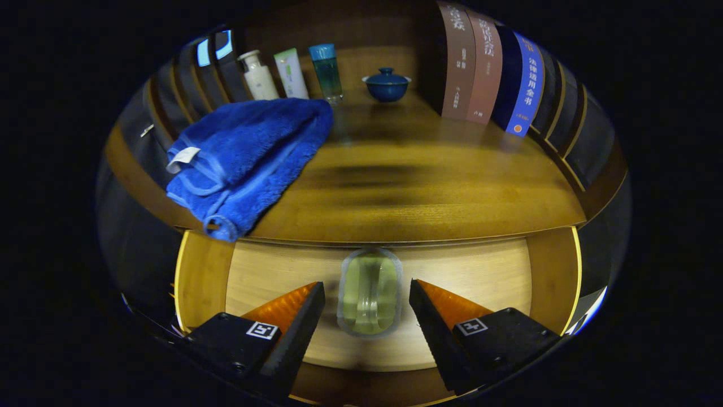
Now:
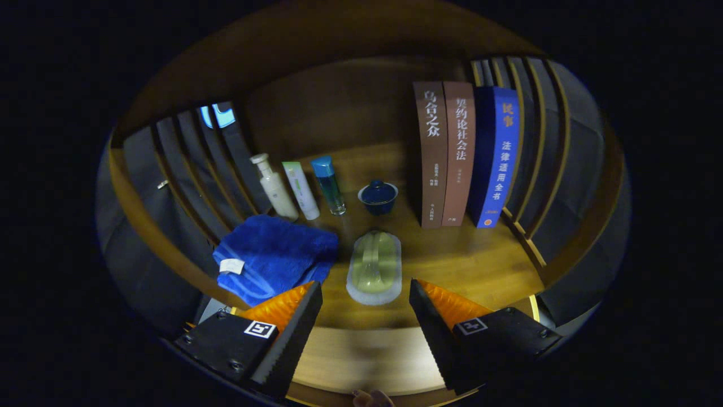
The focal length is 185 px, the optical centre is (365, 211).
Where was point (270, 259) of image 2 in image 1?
[233, 132]
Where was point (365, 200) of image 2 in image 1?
[370, 82]
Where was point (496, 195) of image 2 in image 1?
[527, 100]
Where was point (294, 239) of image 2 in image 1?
[271, 109]
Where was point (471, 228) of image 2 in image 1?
[499, 131]
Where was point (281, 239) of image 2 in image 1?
[254, 112]
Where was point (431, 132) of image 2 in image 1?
[456, 26]
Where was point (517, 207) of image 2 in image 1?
[547, 123]
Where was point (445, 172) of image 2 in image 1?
[473, 60]
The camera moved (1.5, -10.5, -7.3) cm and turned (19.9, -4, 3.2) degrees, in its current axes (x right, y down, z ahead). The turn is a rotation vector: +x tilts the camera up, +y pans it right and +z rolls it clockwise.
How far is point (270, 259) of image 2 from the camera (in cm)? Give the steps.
Match in image 1: (233, 132)
Lens distortion: too large to triangulate
Estimated depth ≈ 22.5 cm
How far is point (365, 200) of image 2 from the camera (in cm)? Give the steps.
Match in image 1: (370, 82)
Lens distortion: too large to triangulate
Estimated depth ≈ 33.6 cm
